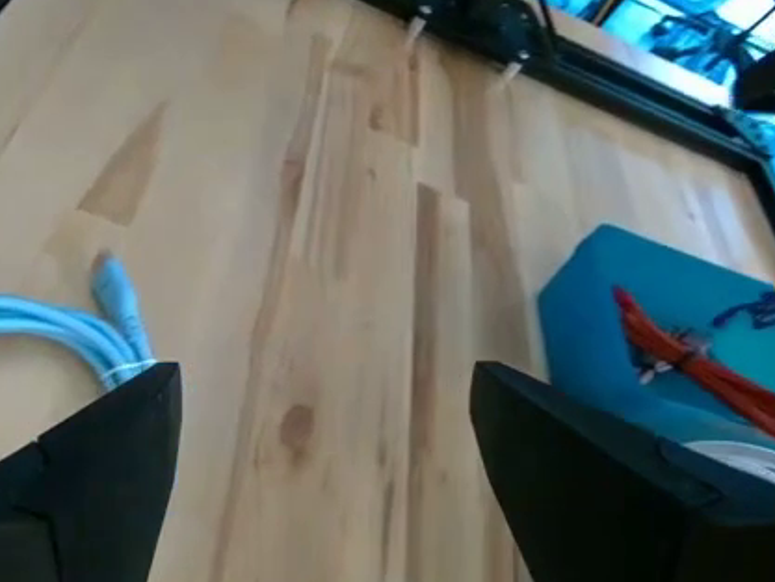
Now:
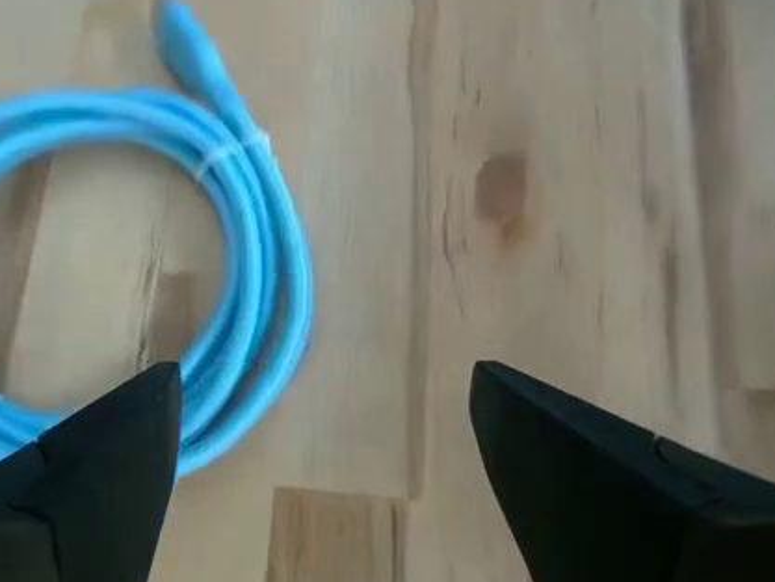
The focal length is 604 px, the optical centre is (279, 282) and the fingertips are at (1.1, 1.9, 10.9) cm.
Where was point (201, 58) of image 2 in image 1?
[124, 300]
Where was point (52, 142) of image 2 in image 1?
[6, 330]
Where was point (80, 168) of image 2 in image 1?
[14, 351]
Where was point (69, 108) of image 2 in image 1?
[26, 310]
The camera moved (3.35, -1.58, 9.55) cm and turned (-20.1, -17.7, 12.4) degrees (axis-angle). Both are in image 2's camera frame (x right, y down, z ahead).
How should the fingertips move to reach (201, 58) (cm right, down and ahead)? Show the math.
In image 1: (124, 300)
Lens distortion: small
With the camera's turn undone = (124, 300) rotated by (20.1, 17.7, -12.4) degrees = (296, 98)
Disparity in x = 296 - 201 = 95 px
Pixels from centre = 296 - 279 = 17 px
Depth = (focal length * move right - pixels from centre * move ahead) / disparity = (604 * 3.35 - 17 * 9.55) / 95 = (2023.4 - 162.35) / 95 = 1861.05 / 95 = 19.6 cm
Right of the camera = (x - centre x) * depth / focal length = (201 - 279) * 19.6 / 604 = -2.5 cm
Down from the camera = (y - centre y) * depth / focal length = (58 - 282) * 19.6 / 604 = -7.3 cm
Offset = (right, down, depth) - fingertips = (-2.5, -7.3, 19.6) - (1.1, 1.9, 10.9) = (-3.6, -9.2, 8.7) cm
Would the fingertips close on that exact spot? no
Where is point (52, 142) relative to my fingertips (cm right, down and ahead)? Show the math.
In image 1: (6, 330)
Lens distortion: small
With the camera's turn undone = (6, 330) rotated by (20.1, 17.7, -12.4) degrees = (199, 154)
Disparity in x = 199 - 52 = 147 px
Pixels from centre = 199 - 279 = -80 px
Depth = (focal length * move right - pixels from centre * move ahead) / disparity = (604 * 3.35 - (-80) * 9.55) / 147 = (2023.4 - (-764)) / 147 = 2787.4 / 147 = 19.0 cm
Right of the camera = (x - centre x) * depth / focal length = (52 - 279) * 19.0 / 604 = -7.1 cm
Down from the camera = (y - centre y) * depth / focal length = (142 - 282) * 19.0 / 604 = -4.4 cm
Offset = (right, down, depth) - fingertips = (-7.1, -4.4, 19.0) - (1.1, 1.9, 10.9) = (-8.2, -6.3, 8.1) cm
Would the fingertips close on that exact spot? no
